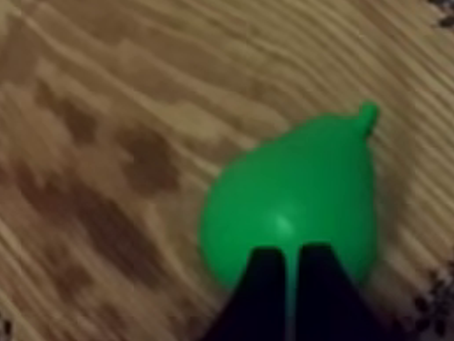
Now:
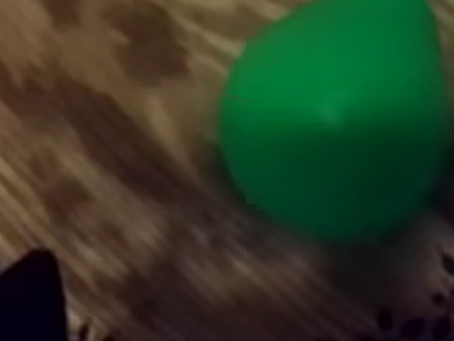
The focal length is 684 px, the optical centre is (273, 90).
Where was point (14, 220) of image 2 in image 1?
[28, 295]
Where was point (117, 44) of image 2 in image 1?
[123, 161]
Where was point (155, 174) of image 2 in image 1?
[148, 267]
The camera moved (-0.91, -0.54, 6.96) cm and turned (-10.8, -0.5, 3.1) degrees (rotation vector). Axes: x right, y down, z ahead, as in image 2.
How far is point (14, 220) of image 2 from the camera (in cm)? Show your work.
Match in image 1: (28, 295)
Lens distortion: too large to triangulate
Depth by eye: about 28.5 cm
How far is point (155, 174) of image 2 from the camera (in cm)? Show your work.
Match in image 1: (148, 267)
Lens distortion: too large to triangulate
Depth by eye: about 26.9 cm
